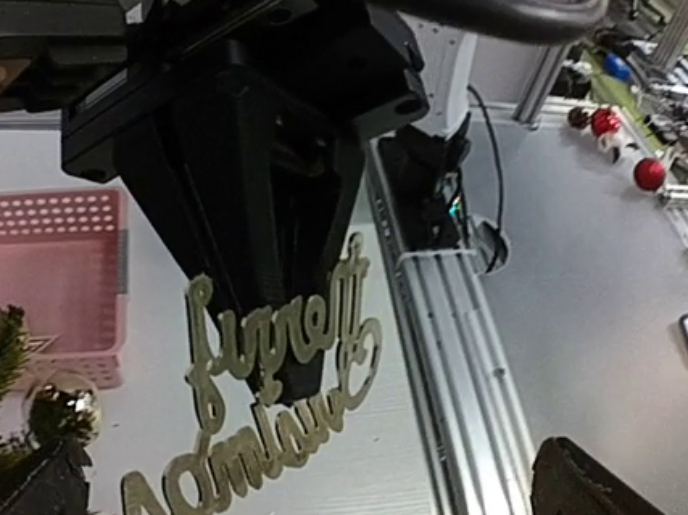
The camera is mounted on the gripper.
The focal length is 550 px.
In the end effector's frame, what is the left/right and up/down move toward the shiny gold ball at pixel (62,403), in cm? To center the shiny gold ball at pixel (62,403) on the tool axis, the gripper moves 16.0 cm to the left and 16.3 cm down.
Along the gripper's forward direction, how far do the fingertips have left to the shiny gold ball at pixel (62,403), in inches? About 6.2 in, forward only.
